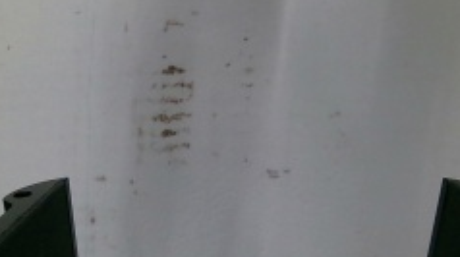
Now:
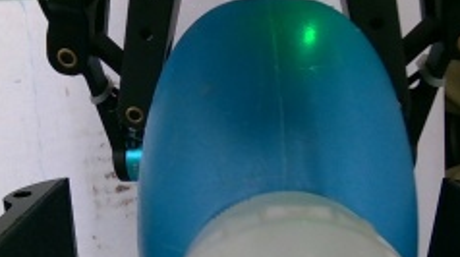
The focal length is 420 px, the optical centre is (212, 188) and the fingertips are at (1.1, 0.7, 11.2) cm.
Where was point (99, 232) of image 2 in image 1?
[137, 177]
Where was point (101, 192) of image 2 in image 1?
[146, 135]
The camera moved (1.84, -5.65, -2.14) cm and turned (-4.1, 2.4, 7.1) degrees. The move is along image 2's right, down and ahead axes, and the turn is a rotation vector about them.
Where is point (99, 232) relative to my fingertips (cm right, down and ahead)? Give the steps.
Same point in image 1: (137, 177)
Lens distortion: small
With the camera's turn undone = (137, 177) rotated by (4.1, -2.4, -7.1) degrees = (116, 157)
Disparity in y = 157 - 232 = -75 px
Pixels from centre = 157 - 188 = -31 px
Depth = (focal length * move down - pixels from centre * move ahead) / disparity = (420 * (-5.65) - (-31) * (-2.14)) / (-75) = (-2373 - 66.34) / (-75) = -2439.34 / (-75) = 32.5 cm
Right of the camera = (x - centre x) * depth / focal length = (99 - 212) * 32.5 / 420 = -8.7 cm
Down from the camera = (y - centre y) * depth / focal length = (232 - 188) * 32.5 / 420 = 3.4 cm
Offset = (right, down, depth) - fingertips = (-8.7, 3.4, 32.5) - (1.1, 0.7, 11.2) = (-9.8, 2.7, 21.3) cm
Between the fingers? no
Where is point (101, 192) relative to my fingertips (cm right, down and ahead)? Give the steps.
Same point in image 1: (146, 135)
Lens distortion: small
With the camera's turn undone = (146, 135) rotated by (4.1, -2.4, -7.1) degrees = (119, 114)
Disparity in y = 114 - 192 = -78 px
Pixels from centre = 114 - 188 = -74 px
Depth = (focal length * move down - pixels from centre * move ahead) / disparity = (420 * (-5.65) - (-74) * (-2.14)) / (-78) = (-2373 - 158.36) / (-78) = -2531.36 / (-78) = 32.5 cm
Right of the camera = (x - centre x) * depth / focal length = (101 - 212) * 32.5 / 420 = -8.6 cm
Down from the camera = (y - centre y) * depth / focal length = (192 - 188) * 32.5 / 420 = 0.3 cm
Offset = (right, down, depth) - fingertips = (-8.6, 0.3, 32.5) - (1.1, 0.7, 11.2) = (-9.7, -0.4, 21.3) cm
Between the fingers? no
